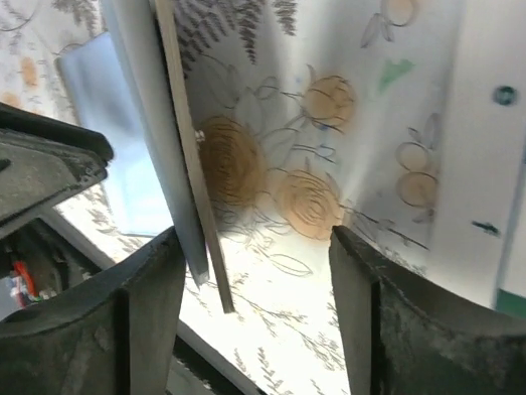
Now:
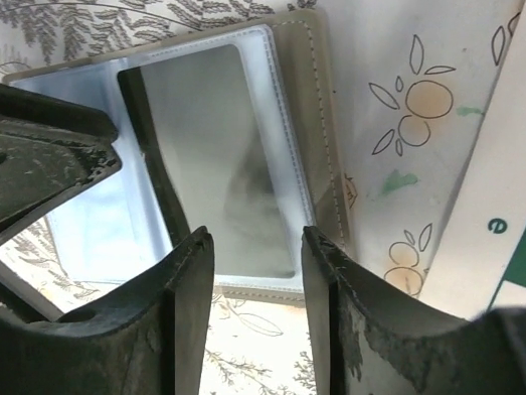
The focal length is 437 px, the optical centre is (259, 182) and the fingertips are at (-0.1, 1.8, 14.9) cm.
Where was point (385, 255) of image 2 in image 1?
[394, 162]
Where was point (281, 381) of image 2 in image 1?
[317, 327]
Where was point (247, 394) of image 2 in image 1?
[290, 345]
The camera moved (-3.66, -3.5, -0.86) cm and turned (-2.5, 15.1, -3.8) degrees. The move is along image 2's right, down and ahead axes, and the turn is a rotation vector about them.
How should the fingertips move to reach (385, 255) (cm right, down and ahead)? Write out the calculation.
Match in image 1: (394, 162)
Lens distortion: small
With the camera's turn undone = (394, 162) rotated by (2.5, -15.1, 3.8) degrees = (277, 149)
Parallax in x = 277 - 385 = -108 px
Pixels from centre = 277 - 259 = 18 px
Depth = (focal length × move right - pixels from centre × move ahead) / parallax = (437 × (-3.66) - 18 × (-0.86)) / (-108) = (-1599.42 - (-15.48)) / (-108) = -1583.94 / (-108) = 14.7 cm
Right of the camera = (x - centre x) × depth / focal length = (385 - 259) × 14.7 / 437 = 4.2 cm
Down from the camera = (y - centre y) × depth / focal length = (255 - 182) × 14.7 / 437 = 2.5 cm
Offset = (right, down, depth) - fingertips = (4.2, 2.5, 14.7) - (-0.1, 1.8, 14.9) = (4.3, 0.7, -0.2) cm
If I closed now, would that point be between the fingertips? maybe
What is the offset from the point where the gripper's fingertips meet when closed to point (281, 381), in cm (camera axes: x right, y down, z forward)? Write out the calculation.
Match in image 1: (317, 327)
Lens distortion: small
With the camera's turn undone = (317, 327) rotated by (2.5, -15.1, 3.8) degrees = (192, 306)
Parallax in x = 192 - 281 = -89 px
Pixels from centre = 192 - 259 = -67 px
Depth = (focal length × move right - pixels from centre × move ahead) / parallax = (437 × (-3.66) - (-67) × (-0.86)) / (-89) = (-1599.42 - 57.62) / (-89) = -1657.04 / (-89) = 18.6 cm
Right of the camera = (x - centre x) × depth / focal length = (281 - 259) × 18.6 / 437 = 0.9 cm
Down from the camera = (y - centre y) × depth / focal length = (381 - 182) × 18.6 / 437 = 8.5 cm
Offset = (right, down, depth) - fingertips = (0.9, 8.5, 18.6) - (-0.1, 1.8, 14.9) = (1.0, 6.7, 3.7) cm
If I closed now, would that point be between the fingertips? no
